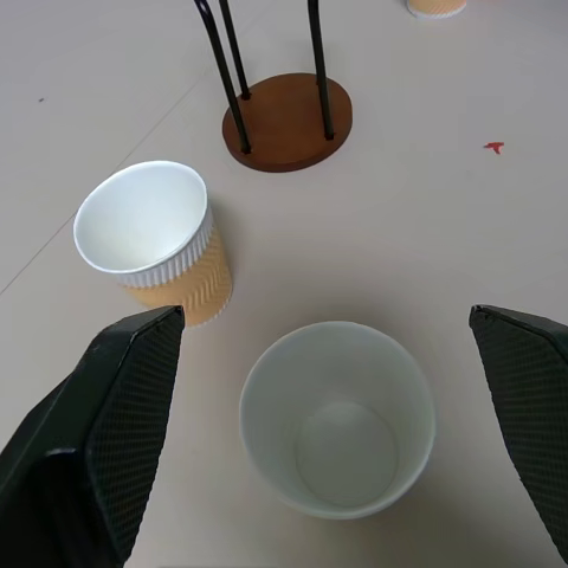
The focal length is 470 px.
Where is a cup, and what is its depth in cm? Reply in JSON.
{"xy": [147, 231], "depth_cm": 27.2}
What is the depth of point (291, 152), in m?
0.35
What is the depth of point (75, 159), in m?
0.41
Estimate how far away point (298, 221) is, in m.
0.32
